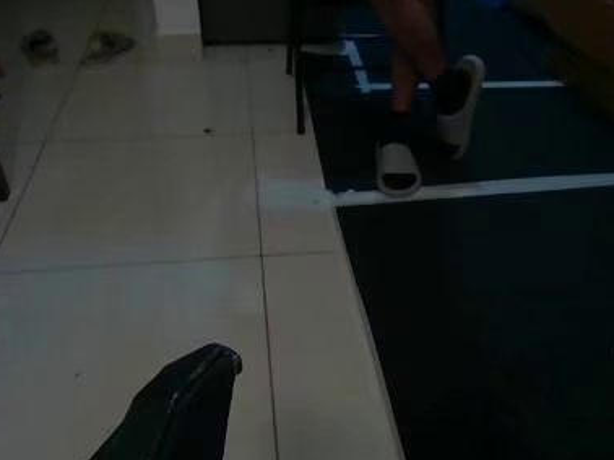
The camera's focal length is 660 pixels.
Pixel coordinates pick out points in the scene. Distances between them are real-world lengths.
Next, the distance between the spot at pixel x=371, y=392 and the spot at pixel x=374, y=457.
4.9 inches
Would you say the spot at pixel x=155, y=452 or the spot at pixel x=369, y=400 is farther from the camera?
the spot at pixel x=369, y=400
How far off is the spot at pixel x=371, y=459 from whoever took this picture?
39.1 inches
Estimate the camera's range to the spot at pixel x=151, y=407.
3.6 inches
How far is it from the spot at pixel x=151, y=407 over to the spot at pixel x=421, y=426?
39.7 inches
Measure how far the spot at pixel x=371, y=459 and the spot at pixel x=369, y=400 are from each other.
4.3 inches
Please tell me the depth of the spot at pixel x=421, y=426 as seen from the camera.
40.8 inches
